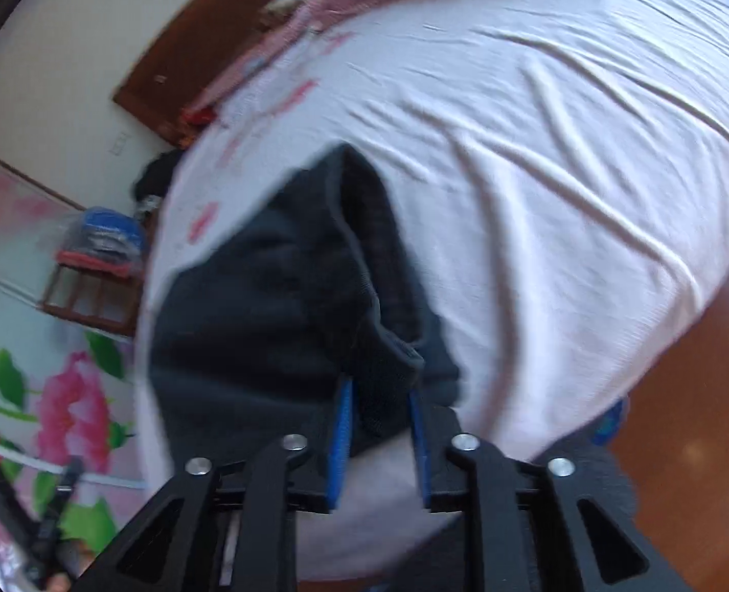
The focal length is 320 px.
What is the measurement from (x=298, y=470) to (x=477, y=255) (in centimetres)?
14.9

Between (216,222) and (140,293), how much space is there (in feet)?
2.620

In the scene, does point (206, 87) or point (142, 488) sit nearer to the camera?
point (142, 488)

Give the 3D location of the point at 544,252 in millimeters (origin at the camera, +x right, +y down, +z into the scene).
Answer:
(97, -24, 150)

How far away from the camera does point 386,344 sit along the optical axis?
0.119 metres

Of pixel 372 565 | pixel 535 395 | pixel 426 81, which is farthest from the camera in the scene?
pixel 426 81

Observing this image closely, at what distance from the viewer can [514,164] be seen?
6.91 inches

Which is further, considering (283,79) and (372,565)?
(283,79)

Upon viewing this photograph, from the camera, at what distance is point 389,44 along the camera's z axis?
1.221ft

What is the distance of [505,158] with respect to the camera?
0.591 feet

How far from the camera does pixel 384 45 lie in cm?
38.3

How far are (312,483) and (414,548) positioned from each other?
0.145 m

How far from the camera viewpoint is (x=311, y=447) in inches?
2.94

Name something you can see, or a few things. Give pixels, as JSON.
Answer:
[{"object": "pants", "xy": [290, 311]}]

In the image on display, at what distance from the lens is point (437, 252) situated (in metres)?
0.191

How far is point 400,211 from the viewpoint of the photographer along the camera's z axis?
0.716 feet

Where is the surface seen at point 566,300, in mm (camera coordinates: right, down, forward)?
(101, 2, 136)
